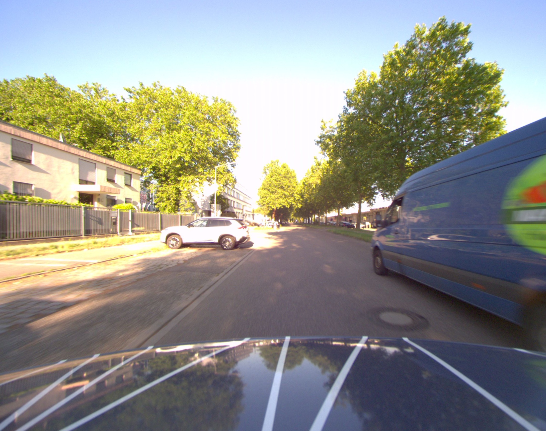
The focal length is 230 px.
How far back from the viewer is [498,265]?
2.39m

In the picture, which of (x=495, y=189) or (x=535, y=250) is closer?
(x=535, y=250)

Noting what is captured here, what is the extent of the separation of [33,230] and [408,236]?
16.6 m

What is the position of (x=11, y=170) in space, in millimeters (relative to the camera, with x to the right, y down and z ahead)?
(-16506, -2845, 15818)

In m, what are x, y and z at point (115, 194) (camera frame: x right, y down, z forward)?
(-14.13, -1.85, 21.76)

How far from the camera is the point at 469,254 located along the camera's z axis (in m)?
2.83

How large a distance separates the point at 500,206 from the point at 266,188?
59.8 metres

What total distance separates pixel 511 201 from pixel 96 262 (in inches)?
429

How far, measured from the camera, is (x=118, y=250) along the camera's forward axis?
38.0 ft

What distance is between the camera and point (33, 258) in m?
8.58

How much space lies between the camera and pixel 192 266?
27.7 feet

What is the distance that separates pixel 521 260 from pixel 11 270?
1129 centimetres

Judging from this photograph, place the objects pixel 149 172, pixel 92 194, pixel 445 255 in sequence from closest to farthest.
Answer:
pixel 445 255 < pixel 92 194 < pixel 149 172

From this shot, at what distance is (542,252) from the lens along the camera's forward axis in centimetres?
198

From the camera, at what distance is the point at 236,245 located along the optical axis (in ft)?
38.9

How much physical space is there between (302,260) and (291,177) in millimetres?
45035

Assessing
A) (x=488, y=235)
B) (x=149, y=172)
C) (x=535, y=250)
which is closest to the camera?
(x=535, y=250)

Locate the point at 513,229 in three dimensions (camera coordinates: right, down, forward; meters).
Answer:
(2.61, 0.15, 2.28)

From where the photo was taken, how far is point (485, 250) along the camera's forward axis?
260cm

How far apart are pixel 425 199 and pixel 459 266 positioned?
4.93 feet

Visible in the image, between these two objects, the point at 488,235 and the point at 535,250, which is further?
the point at 488,235

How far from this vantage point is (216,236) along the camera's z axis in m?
11.8

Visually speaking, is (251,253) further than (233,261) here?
Yes
